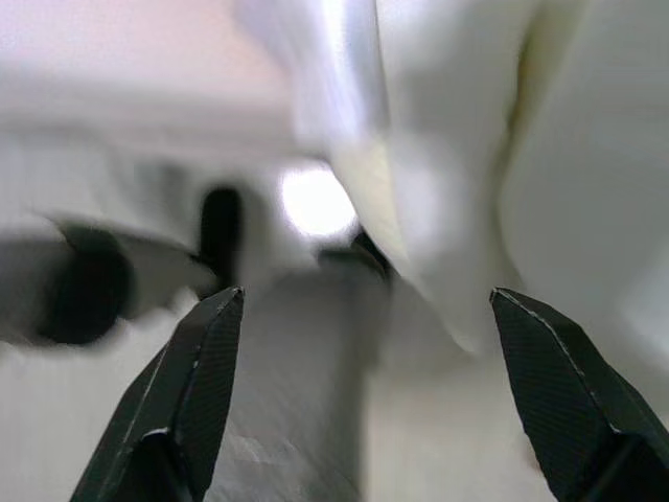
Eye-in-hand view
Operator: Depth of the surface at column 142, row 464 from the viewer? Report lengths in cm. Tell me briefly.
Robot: Maybe 6.5 centimeters.
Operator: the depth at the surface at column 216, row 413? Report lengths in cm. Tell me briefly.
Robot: Maybe 8.5 centimeters.
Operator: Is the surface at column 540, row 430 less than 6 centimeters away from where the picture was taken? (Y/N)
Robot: N
